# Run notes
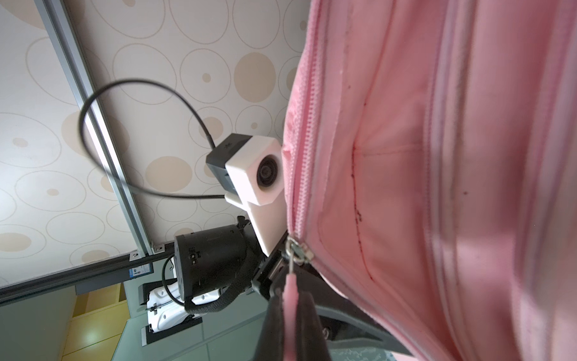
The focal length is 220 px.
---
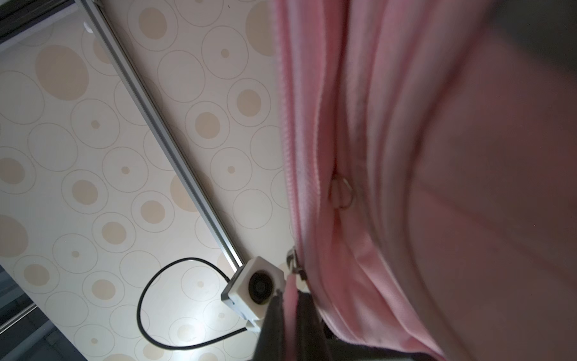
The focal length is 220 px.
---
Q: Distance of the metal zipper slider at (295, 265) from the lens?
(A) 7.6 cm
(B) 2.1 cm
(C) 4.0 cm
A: A
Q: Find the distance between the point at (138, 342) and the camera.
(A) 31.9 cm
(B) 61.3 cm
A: B
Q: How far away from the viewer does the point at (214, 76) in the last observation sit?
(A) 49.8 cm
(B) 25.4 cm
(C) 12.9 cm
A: A
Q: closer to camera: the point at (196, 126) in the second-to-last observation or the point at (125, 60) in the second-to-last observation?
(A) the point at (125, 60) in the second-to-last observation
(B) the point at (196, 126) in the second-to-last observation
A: A
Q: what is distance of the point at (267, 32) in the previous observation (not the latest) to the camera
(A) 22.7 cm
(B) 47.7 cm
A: B
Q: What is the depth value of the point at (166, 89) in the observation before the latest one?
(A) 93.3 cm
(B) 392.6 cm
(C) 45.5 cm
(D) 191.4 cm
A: C
